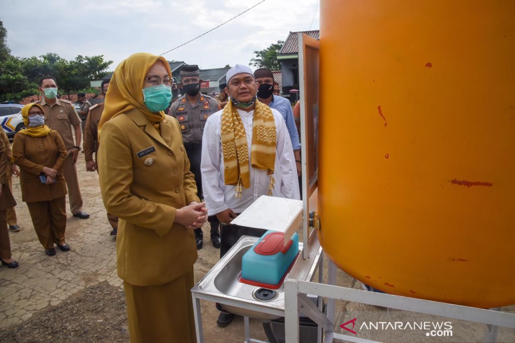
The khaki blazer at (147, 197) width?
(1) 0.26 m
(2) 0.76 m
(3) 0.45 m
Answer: (3)
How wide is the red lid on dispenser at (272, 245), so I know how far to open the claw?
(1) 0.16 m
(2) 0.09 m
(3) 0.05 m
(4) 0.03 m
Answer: (2)
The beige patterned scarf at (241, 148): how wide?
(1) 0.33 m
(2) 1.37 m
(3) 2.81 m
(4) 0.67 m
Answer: (1)
